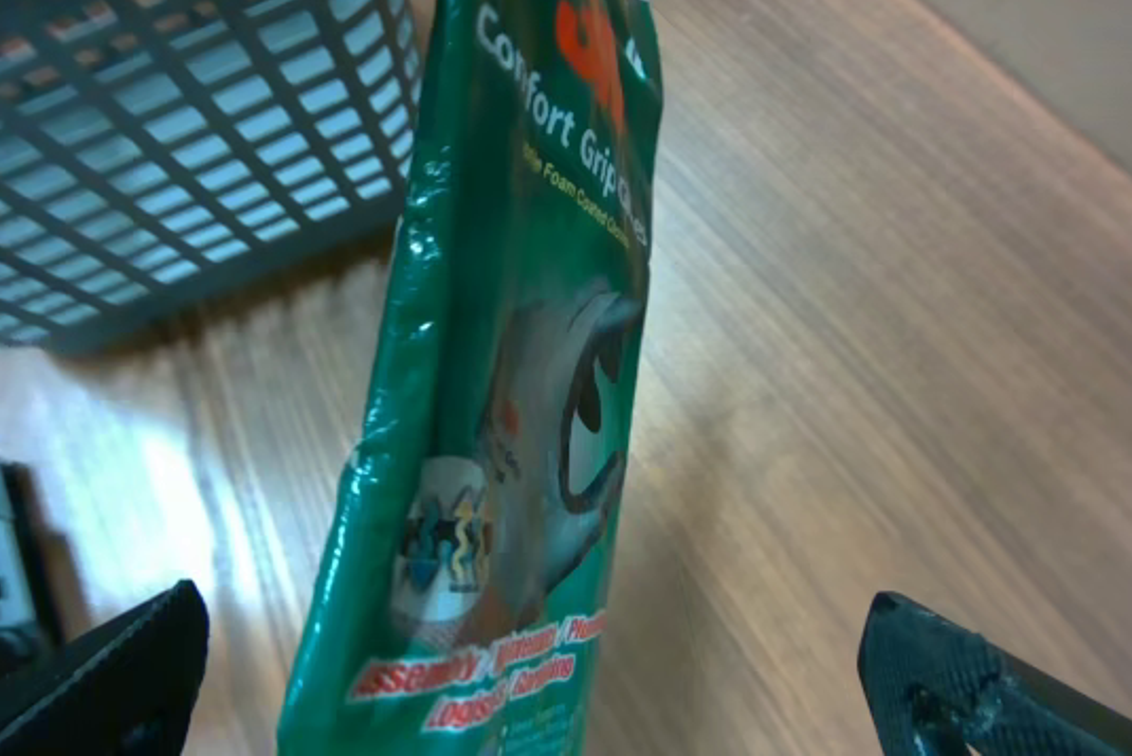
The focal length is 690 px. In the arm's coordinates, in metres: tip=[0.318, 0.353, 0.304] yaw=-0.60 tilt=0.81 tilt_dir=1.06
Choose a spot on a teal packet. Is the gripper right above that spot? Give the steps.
Teal packet: at (443, 543)
Spot straight below the gripper: (586, 639)
Error right in the image: about -0.018 m
Error up in the image: about 0.014 m
Image right, in the arm's axes = (cos(yaw), sin(yaw)) = (cos(-0.60), sin(-0.60)) = (0.825, -0.565)
Image up, in the arm's axes = (-sin(yaw), cos(yaw)) = (0.565, 0.825)
Move = error right * image right + error up * image up = -0.018 * (0.825, -0.565) + 0.014 * (0.565, 0.825) = (-0.007, 0.022) m
New position = tip + move = (0.318, 0.353) + (-0.007, 0.022) = (0.311, 0.375) m
Distance to move = sqrt((-0.007)^2 + 0.022^2) = 0.023 m
Lined up (within 0.02 m)? 0.023 >= 0.02, so no
